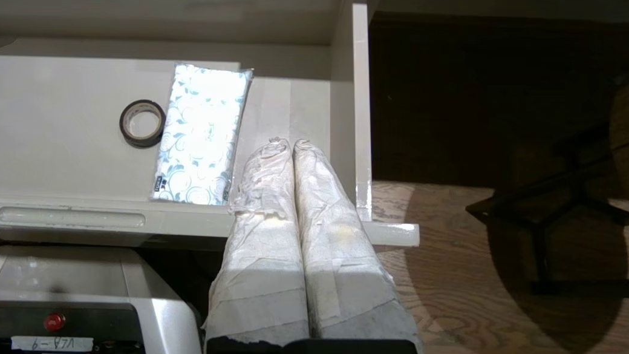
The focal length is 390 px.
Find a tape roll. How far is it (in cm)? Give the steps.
Position in the image: (141, 106)
Opposite edges: (136, 147), (147, 100)
Apparent size = sqrt((147 - 136)^2 + (147 - 100)^2) = 48 px
Real size: about 7.0 cm
Distance from the camera = focal length * real size / apparent size = 390 * 7.0 / 48 = 56.9 cm
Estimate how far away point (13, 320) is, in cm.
62.1
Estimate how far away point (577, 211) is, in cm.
91.7
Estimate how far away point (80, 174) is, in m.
0.534
